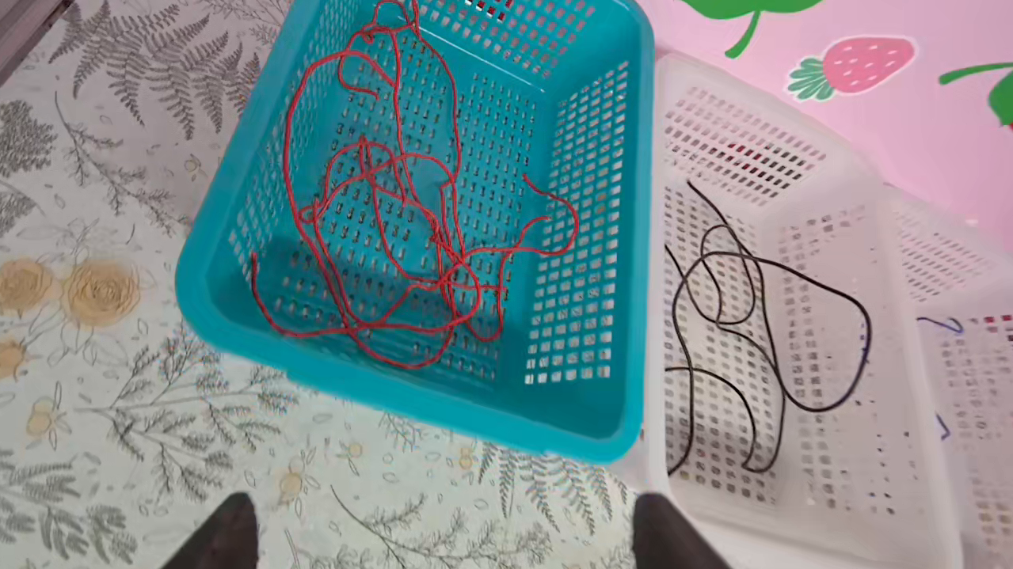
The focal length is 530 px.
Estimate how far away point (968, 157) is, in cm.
54.2
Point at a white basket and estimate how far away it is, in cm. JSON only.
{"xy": [843, 519], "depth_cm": 41.7}
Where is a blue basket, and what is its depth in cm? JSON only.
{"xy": [537, 34], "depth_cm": 47.6}
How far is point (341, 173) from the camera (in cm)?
40.3
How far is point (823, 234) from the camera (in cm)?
51.5
